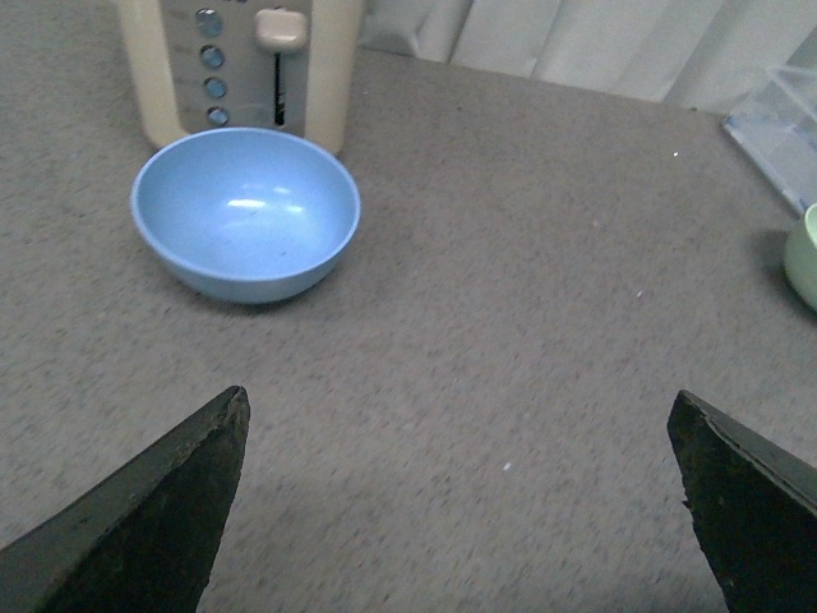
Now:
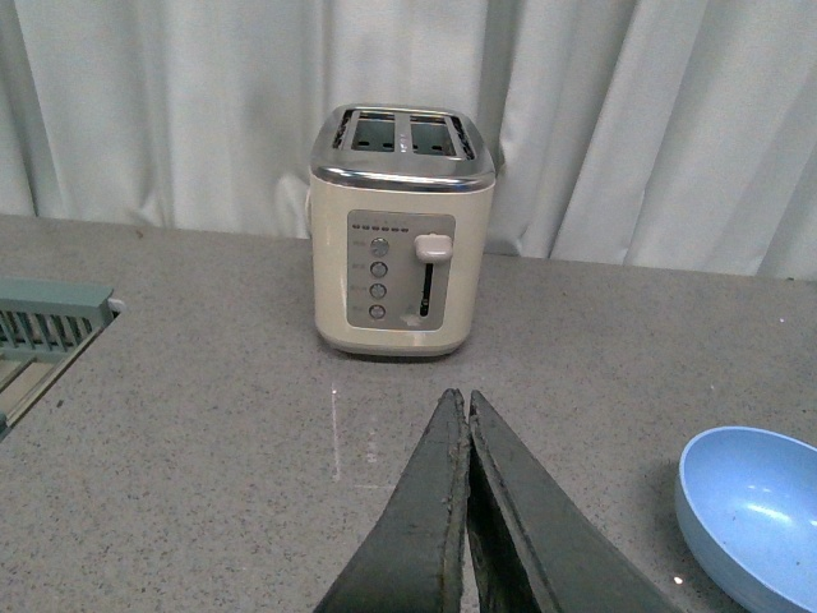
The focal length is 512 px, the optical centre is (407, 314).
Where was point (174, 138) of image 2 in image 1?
out of view
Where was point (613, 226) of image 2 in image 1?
[523, 28]
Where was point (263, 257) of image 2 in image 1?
[78, 29]
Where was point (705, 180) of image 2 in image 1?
out of view
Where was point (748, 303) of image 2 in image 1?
[648, 133]
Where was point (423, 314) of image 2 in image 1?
[279, 123]
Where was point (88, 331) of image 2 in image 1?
out of view
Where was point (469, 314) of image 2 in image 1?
[338, 126]
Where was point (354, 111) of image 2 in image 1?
out of view
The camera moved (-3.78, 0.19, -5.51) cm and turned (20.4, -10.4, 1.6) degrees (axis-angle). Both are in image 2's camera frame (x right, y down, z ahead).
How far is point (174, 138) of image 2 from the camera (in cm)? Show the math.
Match in image 1: out of view, so can't triangulate
Estimated depth ≈ 63.3 cm
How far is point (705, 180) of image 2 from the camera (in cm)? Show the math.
Match in image 1: out of view, so can't triangulate
Estimated depth ≈ 62.4 cm
